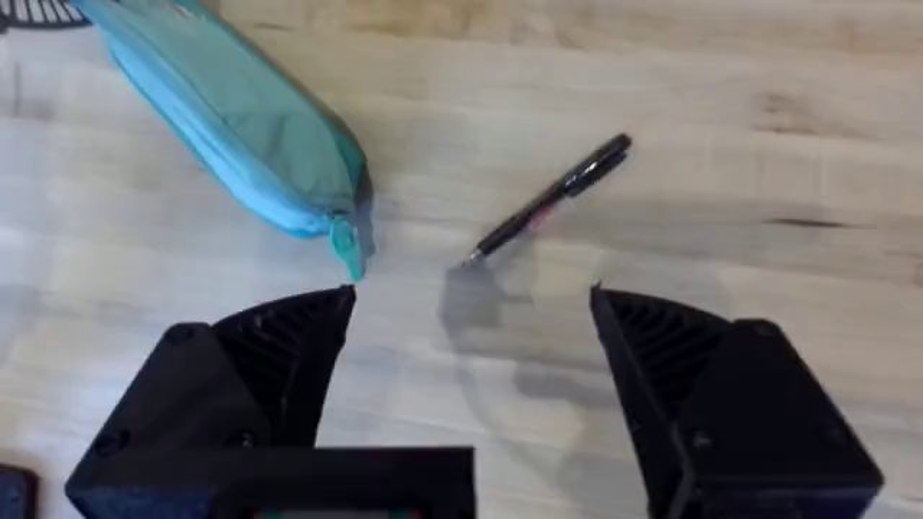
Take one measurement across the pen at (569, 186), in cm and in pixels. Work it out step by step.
Real span ≈ 13.8 cm
Endpoints: (471, 263), (630, 139)
Span in the image = √((630 − 471)² + (263 − 139)²) = 202 px
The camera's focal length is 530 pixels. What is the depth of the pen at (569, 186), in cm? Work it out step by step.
Distance = focal length × real span ÷ span in the image = 530 × 13.8 ÷ 202 = 36.2 cm
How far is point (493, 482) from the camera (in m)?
0.383
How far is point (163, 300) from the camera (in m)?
0.414
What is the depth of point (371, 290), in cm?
39.2
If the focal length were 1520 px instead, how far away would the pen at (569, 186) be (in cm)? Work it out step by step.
Distance = focal length × real span ÷ span in the image = 1520 × 13.8 ÷ 202 = 103.8 cm
